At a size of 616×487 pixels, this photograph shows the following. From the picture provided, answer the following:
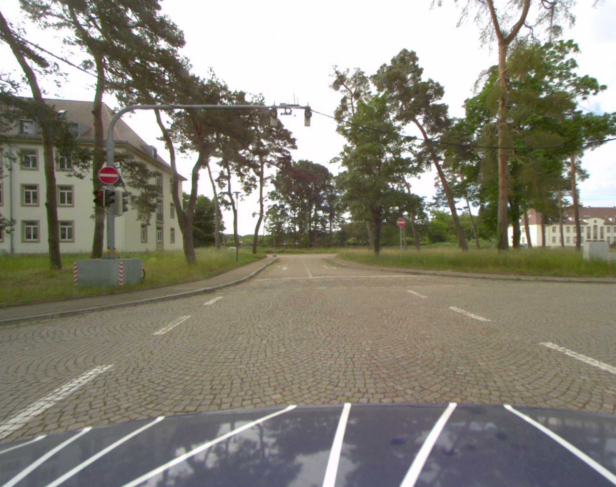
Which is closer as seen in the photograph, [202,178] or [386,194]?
[386,194]

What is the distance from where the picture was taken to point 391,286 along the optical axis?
41.1 feet

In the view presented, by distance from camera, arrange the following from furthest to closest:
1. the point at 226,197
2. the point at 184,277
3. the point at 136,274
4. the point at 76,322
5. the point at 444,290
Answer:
the point at 226,197 → the point at 184,277 → the point at 136,274 → the point at 444,290 → the point at 76,322

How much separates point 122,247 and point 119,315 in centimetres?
2906

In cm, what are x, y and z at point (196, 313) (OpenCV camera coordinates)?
(-274, 178, 835)

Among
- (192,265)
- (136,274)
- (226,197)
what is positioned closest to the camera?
(136,274)

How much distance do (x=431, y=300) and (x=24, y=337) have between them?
30.9ft

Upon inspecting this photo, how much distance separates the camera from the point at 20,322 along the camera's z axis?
25.9 feet

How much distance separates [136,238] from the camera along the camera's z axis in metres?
36.8

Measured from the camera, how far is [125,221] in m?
34.5

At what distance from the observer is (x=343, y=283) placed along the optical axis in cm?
1345

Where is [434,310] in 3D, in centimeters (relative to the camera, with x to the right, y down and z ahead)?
(326, 173, 759)

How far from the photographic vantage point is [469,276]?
15441 mm

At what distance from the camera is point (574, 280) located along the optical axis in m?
12.7

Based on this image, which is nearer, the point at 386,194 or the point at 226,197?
the point at 386,194

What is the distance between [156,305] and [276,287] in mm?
4269

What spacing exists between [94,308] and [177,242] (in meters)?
40.6

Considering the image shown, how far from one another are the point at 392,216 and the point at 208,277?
51.5 ft

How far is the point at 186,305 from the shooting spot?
382 inches

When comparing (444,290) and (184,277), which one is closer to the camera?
(444,290)

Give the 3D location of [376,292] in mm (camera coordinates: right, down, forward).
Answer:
(2481, 1744, 10785)

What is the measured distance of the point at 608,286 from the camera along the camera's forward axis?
1128 centimetres

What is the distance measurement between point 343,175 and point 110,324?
852 inches
